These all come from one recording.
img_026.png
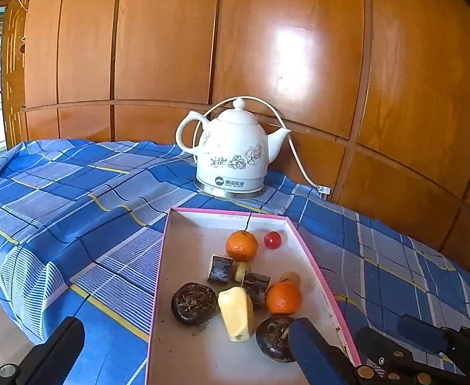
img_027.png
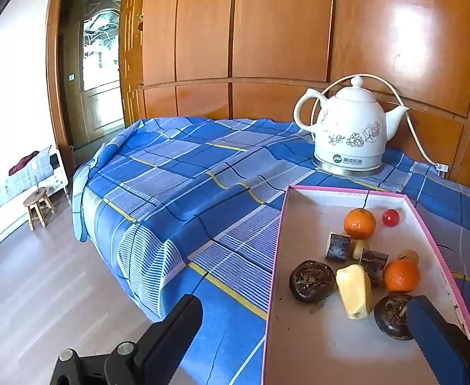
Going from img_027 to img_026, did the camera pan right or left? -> right
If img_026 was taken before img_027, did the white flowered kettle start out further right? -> no
